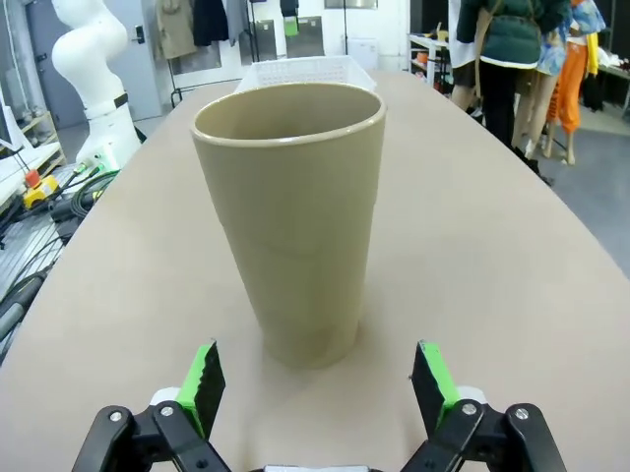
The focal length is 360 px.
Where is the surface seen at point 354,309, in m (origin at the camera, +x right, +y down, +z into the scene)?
(0.022, 0.035, 0.204)

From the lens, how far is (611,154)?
245.6 centimetres

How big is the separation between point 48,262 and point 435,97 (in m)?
0.839

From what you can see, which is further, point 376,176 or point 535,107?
point 535,107

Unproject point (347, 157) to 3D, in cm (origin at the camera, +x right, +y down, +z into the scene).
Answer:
(1.1, -3.4, 12.9)

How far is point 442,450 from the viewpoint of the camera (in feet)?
0.239

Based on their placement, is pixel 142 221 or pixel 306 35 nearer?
pixel 142 221

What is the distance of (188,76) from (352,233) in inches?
164.20

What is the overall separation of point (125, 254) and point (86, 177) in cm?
54.9

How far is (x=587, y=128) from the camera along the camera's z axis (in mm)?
2935

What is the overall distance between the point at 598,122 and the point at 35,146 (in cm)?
587.6

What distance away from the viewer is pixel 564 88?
6.357 ft

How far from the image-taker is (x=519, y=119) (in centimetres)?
197.0

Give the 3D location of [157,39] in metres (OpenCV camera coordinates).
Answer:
(-1.677, -2.202, 3.057)

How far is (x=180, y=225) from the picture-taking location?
14.17 inches

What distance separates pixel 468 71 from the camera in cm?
184.7

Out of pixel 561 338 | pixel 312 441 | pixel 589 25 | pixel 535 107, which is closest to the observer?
pixel 312 441

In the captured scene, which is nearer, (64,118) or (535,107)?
(535,107)

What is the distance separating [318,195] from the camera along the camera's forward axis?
133mm

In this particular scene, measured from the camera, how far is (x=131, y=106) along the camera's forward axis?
324.4 centimetres

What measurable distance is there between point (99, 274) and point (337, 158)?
0.289 meters

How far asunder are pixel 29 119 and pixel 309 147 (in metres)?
3.436

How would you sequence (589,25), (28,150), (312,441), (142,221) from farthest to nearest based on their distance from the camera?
1. (589,25)
2. (28,150)
3. (142,221)
4. (312,441)
